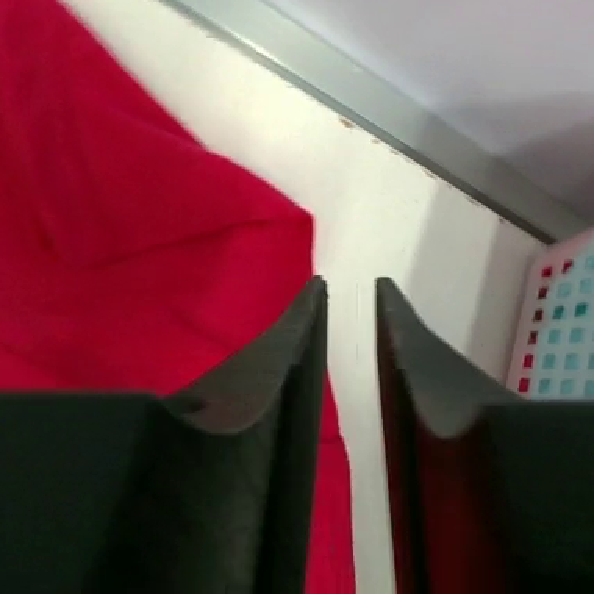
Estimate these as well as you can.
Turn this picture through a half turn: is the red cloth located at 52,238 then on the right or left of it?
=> right
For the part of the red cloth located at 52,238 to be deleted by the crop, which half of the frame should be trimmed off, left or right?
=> left
